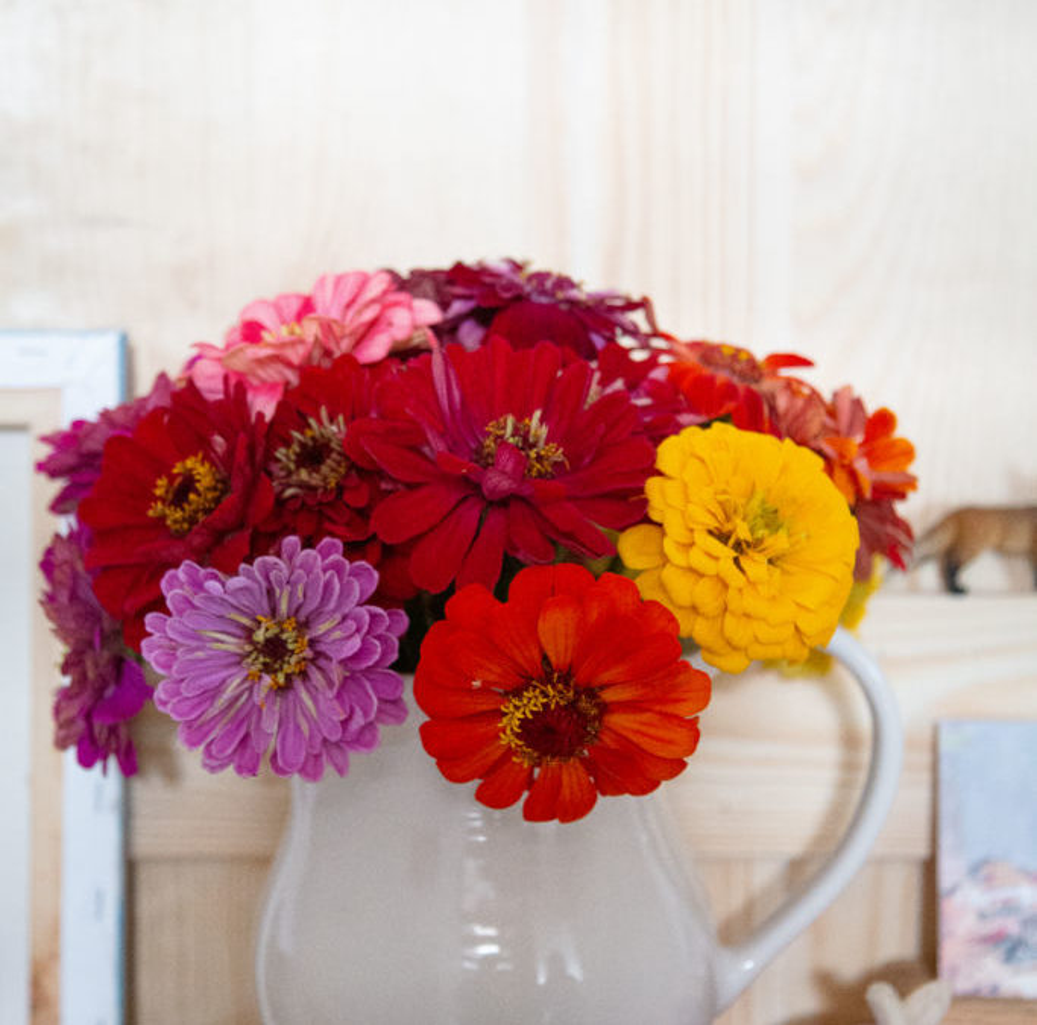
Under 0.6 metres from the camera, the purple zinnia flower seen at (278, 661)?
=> yes
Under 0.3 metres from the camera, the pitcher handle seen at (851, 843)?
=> no
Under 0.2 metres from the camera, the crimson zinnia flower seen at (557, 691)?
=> no
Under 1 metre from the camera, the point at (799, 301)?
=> yes
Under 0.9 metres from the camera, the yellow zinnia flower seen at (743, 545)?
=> yes
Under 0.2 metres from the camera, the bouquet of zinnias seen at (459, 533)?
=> no
